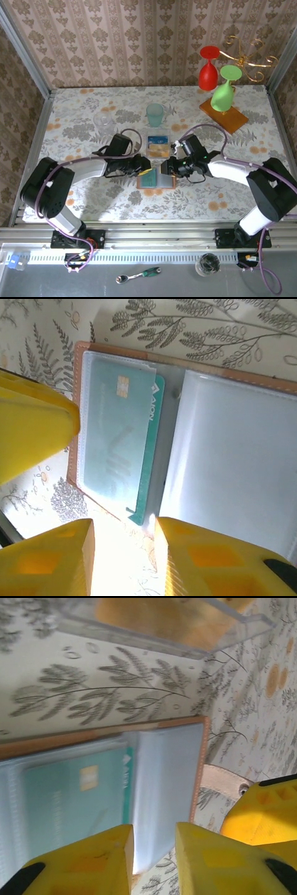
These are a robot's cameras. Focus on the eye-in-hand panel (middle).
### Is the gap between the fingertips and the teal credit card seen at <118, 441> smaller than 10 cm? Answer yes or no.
Yes.

